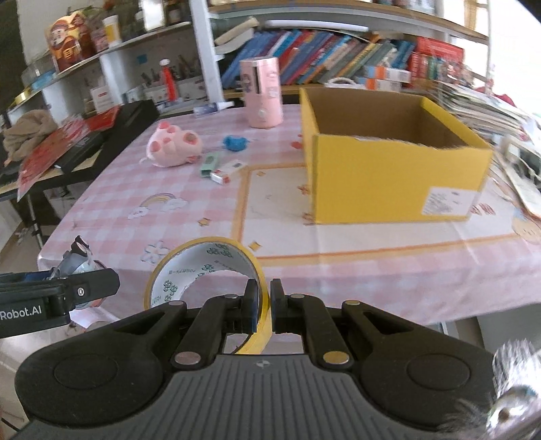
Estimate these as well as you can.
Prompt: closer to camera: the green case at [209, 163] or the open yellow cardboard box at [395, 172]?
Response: The open yellow cardboard box

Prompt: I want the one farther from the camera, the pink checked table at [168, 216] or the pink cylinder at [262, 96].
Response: The pink cylinder

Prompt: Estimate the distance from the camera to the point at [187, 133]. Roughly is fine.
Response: 45 centimeters

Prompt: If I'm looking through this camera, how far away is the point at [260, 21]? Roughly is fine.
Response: 63 centimeters

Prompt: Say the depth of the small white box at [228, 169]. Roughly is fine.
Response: 41 centimeters

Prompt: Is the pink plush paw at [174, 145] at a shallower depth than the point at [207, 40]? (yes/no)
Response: Yes

